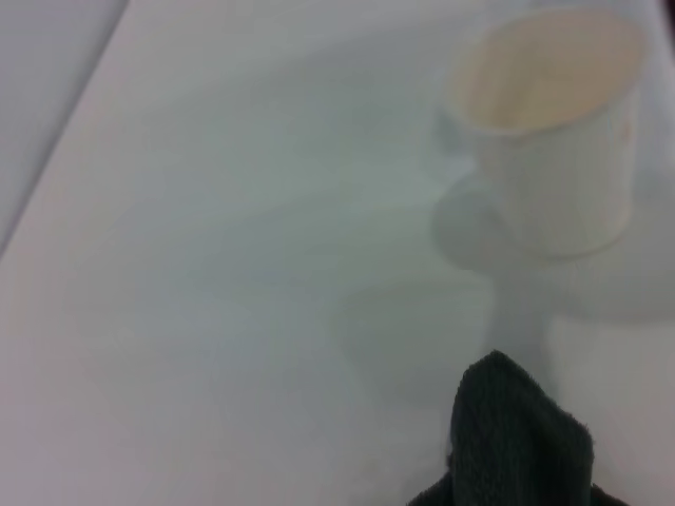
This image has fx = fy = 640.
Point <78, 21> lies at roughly 576 millimeters from the camera.
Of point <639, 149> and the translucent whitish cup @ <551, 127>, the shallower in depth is the translucent whitish cup @ <551, 127>.
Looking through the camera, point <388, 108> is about 390 millimeters away.
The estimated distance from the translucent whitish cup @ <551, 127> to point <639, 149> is 112 millimeters.
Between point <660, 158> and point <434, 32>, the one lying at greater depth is point <434, 32>.
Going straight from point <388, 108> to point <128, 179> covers 184 millimeters.
